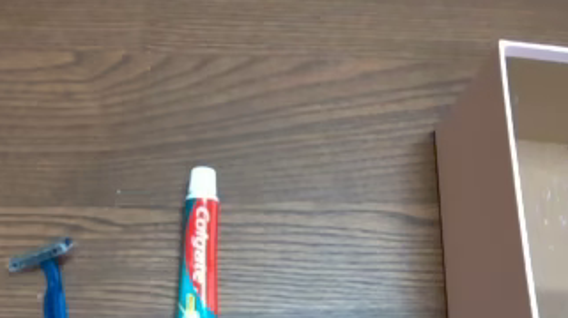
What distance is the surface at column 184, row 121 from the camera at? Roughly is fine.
Maybe 402 millimeters.

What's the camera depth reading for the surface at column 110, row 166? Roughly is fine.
That's 379 millimeters.

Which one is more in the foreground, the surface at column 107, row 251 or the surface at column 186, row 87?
The surface at column 107, row 251 is in front.

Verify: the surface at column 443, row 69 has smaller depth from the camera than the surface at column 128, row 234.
no

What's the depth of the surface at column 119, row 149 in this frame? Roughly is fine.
Its depth is about 386 millimeters.

